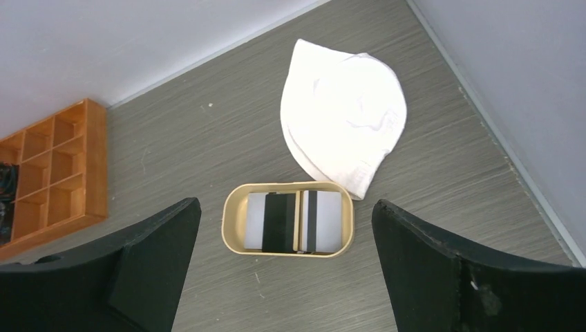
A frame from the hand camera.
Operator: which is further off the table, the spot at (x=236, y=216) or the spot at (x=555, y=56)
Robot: spot at (x=555, y=56)
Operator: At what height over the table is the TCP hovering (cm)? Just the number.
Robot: 29.5
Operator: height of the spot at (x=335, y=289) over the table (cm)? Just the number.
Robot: 0.0
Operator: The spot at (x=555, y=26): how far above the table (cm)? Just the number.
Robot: 16.2
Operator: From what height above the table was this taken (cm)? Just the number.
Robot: 43.5
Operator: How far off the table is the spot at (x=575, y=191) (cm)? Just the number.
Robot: 4.7
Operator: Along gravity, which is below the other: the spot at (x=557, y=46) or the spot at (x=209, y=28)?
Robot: spot at (x=209, y=28)
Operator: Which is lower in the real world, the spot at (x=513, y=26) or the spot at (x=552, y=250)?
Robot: spot at (x=552, y=250)
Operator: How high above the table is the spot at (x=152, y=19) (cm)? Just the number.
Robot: 11.5
